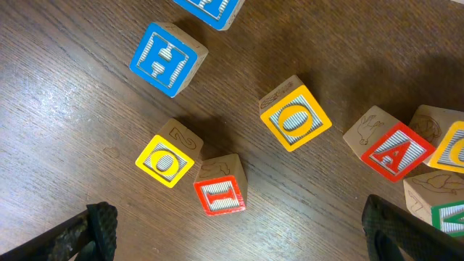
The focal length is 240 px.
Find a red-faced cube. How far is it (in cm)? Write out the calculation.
Pixel: (221, 183)
Edges: (214, 158), (227, 213)
Size in the image = sqrt((227 - 214)**2 + (213 - 158)**2) = 57 px
Real size ~ 4.0 cm
Distance from the camera = focal length * real size / size in the image = 240 * 4.0 / 57 = 16.8 cm
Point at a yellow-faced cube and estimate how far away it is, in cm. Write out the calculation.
Pixel: (293, 117)
Edges: (270, 130), (314, 99)
Size in the image = sqrt((314 - 270)**2 + (130 - 99)**2) = 54 px
Real size ~ 2.9 cm
Distance from the camera = focal length * real size / size in the image = 240 * 2.9 / 54 = 12.9 cm
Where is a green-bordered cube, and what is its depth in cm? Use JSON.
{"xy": [448, 212], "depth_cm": 14.7}
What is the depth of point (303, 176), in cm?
18.2
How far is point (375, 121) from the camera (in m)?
0.145
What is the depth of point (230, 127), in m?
0.171
